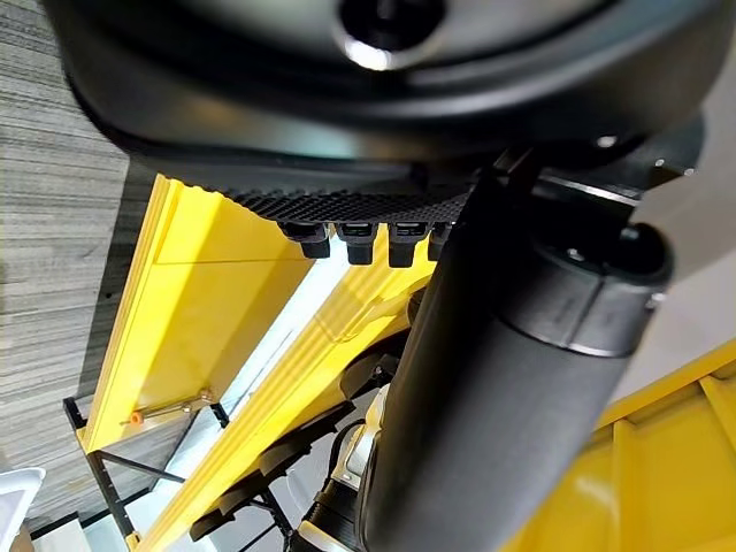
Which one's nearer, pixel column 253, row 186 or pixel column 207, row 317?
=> Pixel column 253, row 186
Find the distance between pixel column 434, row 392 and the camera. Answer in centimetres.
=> ~6.5 cm
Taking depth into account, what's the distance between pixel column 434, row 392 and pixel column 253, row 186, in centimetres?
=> ~5.0 cm
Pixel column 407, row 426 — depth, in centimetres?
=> ~7.3 cm
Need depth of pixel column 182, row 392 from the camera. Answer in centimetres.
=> ~112.2 cm
